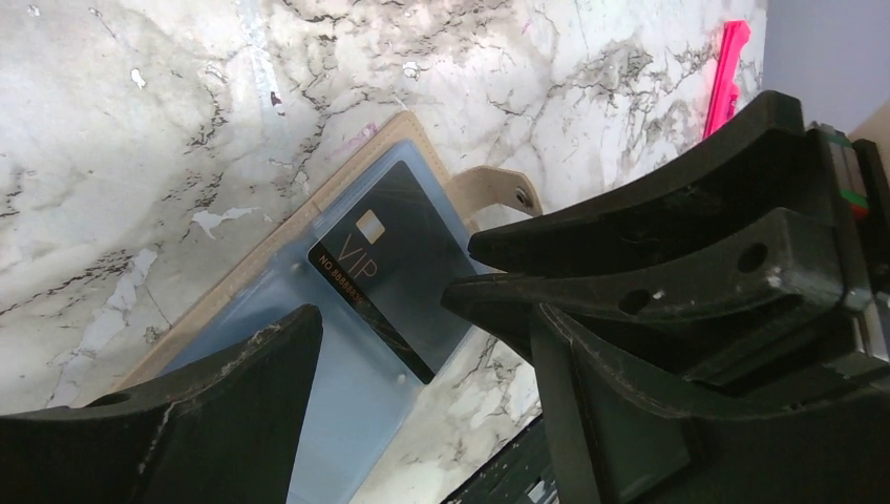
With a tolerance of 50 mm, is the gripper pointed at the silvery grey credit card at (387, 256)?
Yep.

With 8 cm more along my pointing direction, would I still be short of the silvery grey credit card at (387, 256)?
Nope.

